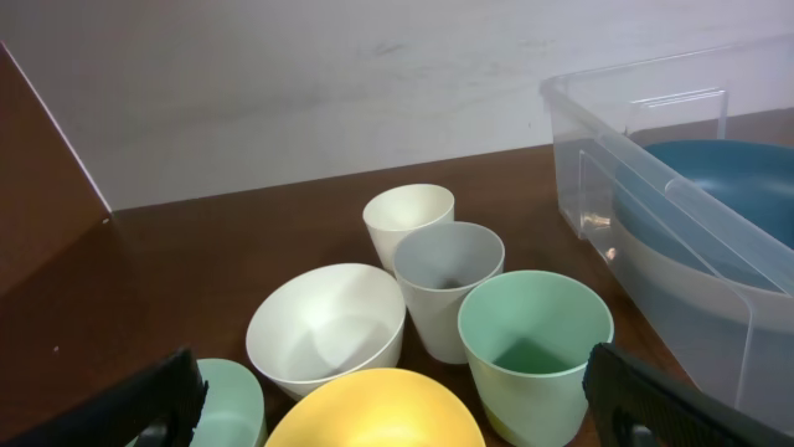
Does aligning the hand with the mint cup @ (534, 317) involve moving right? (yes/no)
Yes
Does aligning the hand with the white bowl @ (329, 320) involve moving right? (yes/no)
No
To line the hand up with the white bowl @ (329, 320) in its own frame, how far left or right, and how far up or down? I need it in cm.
6.1 cm to the left, 16.1 cm down
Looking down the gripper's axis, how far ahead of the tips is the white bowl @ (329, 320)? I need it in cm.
21.2 cm
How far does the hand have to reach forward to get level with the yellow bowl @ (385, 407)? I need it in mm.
100 mm
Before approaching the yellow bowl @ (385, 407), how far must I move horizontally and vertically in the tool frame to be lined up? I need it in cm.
0.8 cm to the left, 13.6 cm down
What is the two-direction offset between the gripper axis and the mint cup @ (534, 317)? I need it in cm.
8.6 cm to the right, 9.2 cm down
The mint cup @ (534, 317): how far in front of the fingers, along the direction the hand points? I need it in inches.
5.2 in
